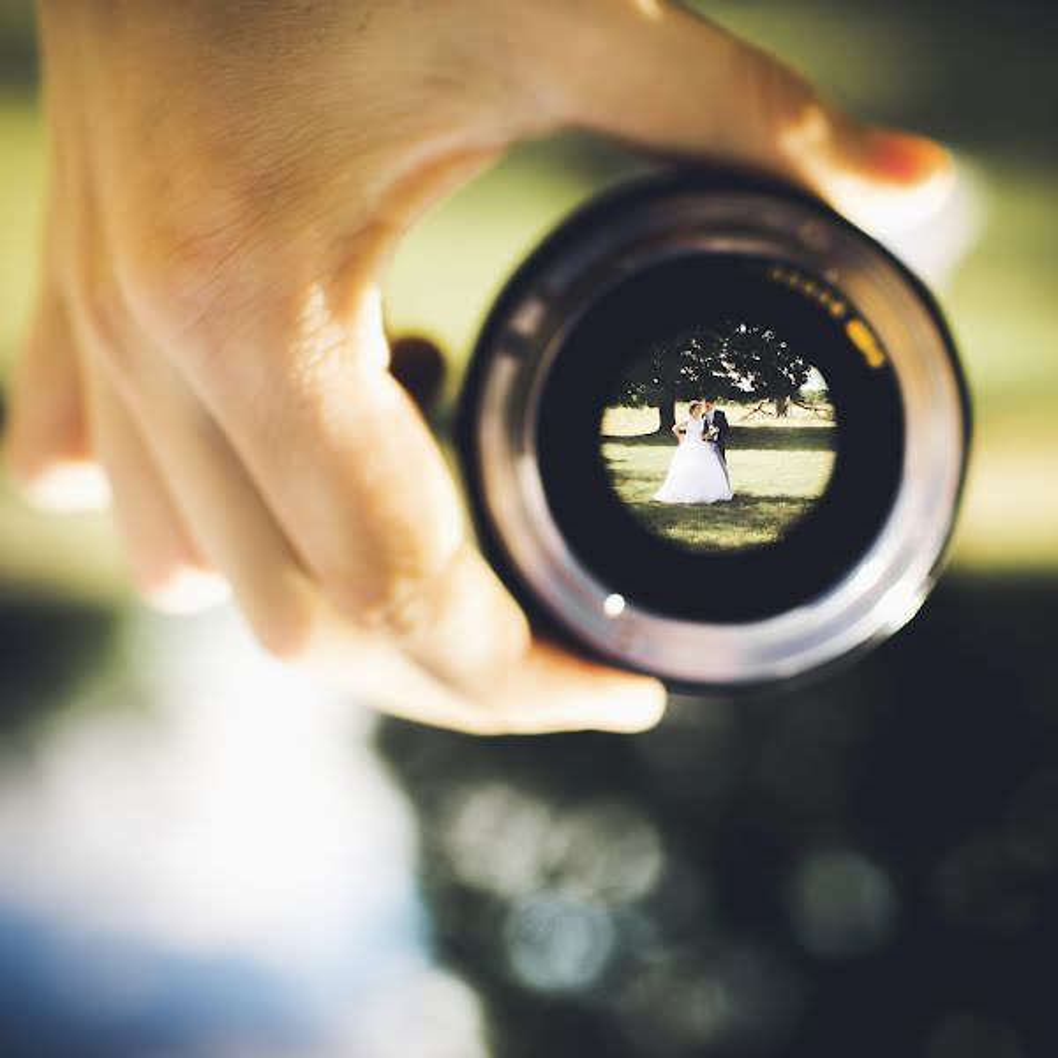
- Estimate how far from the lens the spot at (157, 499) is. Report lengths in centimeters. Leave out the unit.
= 29.8
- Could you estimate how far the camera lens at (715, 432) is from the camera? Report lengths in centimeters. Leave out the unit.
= 23.6
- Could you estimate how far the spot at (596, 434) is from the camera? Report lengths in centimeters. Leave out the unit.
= 24.1
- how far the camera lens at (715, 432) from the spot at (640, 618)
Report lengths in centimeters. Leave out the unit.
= 3.0
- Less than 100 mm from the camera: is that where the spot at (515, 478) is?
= Nope.
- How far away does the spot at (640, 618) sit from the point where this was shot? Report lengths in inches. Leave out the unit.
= 9.7
